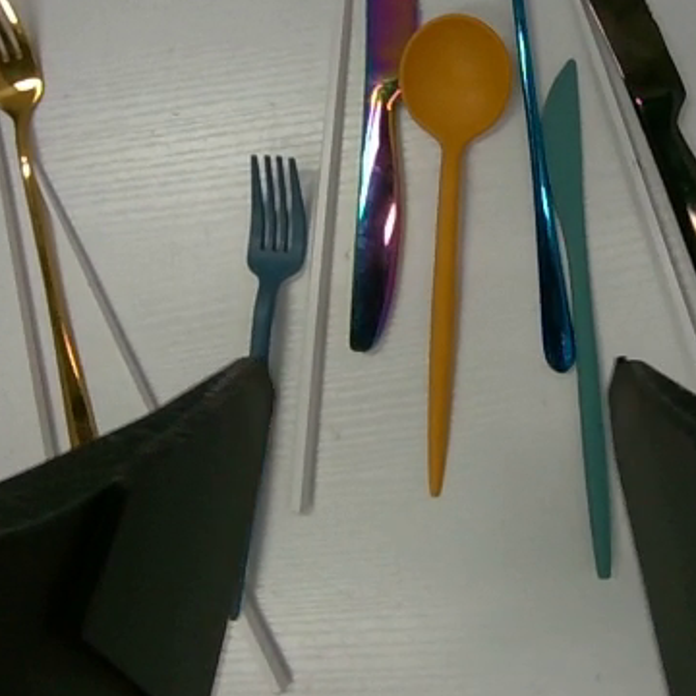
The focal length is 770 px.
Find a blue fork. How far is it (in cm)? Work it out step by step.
Location: (277, 219)
Edges: (248, 259), (304, 259)
Size in the image = 304 − 248 = 56 px
Real size ≈ 2.2 cm
Depth = focal length × real size / size in the image = 770 × 2.2 / 56 = 30.3 cm
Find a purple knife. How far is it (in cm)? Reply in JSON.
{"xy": [393, 16], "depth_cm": 28.9}
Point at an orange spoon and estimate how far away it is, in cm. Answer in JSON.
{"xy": [453, 64], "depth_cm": 27.6}
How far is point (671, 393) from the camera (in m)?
0.118
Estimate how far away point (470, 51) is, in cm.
27.4
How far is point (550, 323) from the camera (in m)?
0.278
